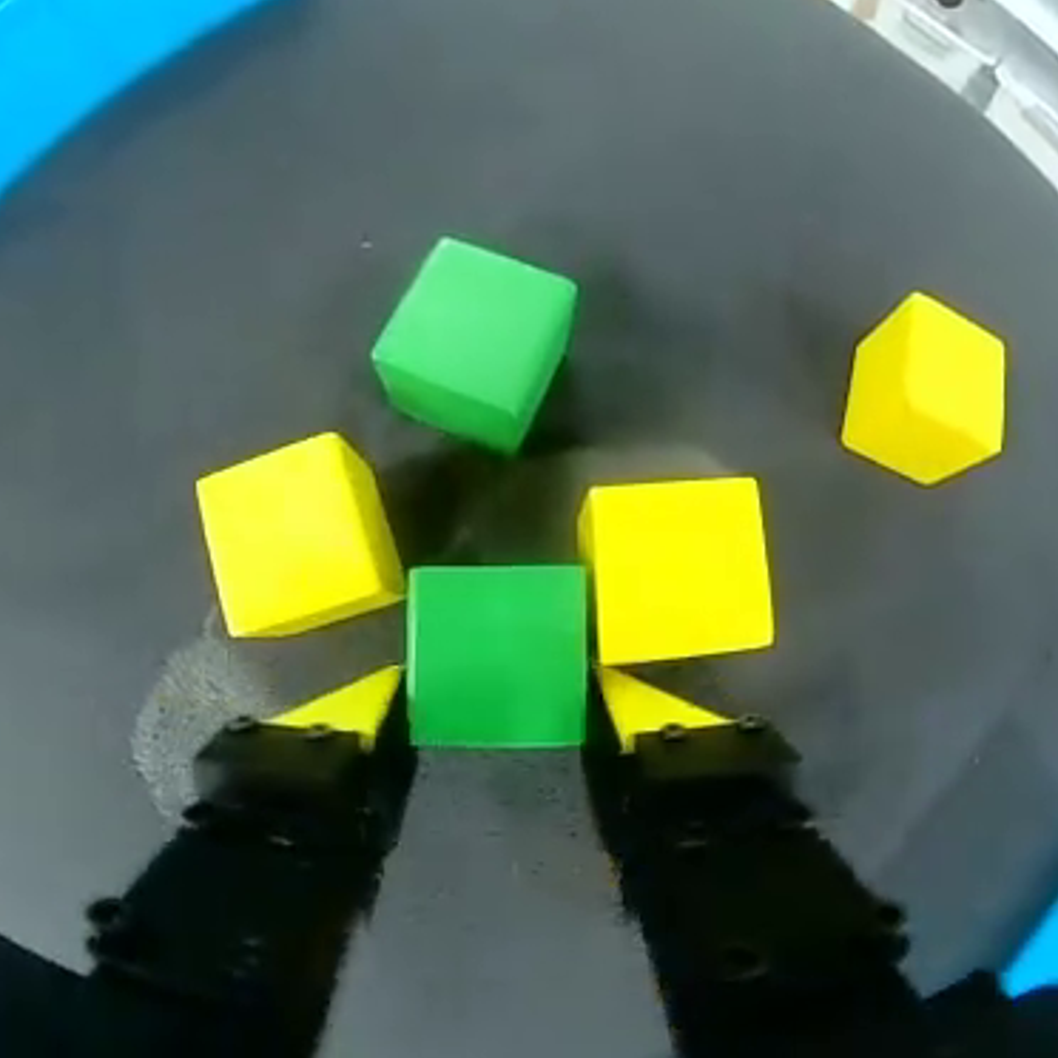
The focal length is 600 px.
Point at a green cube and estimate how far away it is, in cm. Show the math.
Pixel: (496, 658)
Opposite edges: (408, 656), (590, 656)
Span in pixels = 590 - 408 = 182 px
True span ≈ 2.9 cm
Distance from the camera = focal length * true span / span in pixels = 600 * 2.9 / 182 = 9.6 cm
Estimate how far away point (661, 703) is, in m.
0.089
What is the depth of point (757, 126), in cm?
15.4
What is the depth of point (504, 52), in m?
0.165
